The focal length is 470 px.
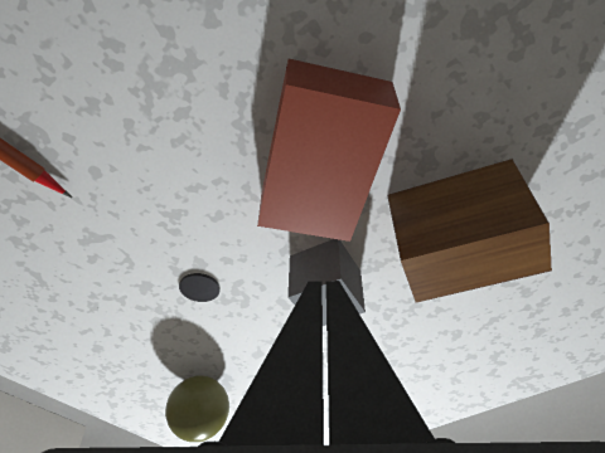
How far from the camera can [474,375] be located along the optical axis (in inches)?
12.43

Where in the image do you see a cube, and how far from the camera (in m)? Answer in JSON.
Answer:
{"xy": [325, 267], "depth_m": 0.222}

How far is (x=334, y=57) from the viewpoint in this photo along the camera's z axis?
6.81 inches

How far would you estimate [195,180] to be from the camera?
21.1 centimetres

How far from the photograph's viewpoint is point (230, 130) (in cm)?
19.4

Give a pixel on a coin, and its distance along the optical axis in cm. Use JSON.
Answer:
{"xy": [199, 287], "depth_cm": 25.5}

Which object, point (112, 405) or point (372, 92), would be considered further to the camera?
point (112, 405)

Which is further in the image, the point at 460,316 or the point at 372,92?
the point at 460,316

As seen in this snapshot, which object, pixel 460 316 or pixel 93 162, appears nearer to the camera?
pixel 93 162

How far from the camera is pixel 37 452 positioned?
5.439 ft

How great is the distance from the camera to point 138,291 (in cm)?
26.1

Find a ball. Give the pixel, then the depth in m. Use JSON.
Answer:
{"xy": [197, 409], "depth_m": 0.287}

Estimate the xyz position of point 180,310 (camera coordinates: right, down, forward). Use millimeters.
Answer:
(-69, 47, 271)

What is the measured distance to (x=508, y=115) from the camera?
0.19 m

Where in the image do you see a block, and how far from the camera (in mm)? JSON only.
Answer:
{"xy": [325, 149], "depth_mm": 173}

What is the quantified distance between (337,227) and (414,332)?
4.69 inches

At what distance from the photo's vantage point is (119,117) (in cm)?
19.1

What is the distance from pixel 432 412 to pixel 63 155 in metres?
0.30

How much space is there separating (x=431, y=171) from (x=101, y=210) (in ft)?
0.50

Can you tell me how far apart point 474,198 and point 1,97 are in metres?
0.19

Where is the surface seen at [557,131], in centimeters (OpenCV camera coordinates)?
(10.5, -3.9, 19.2)
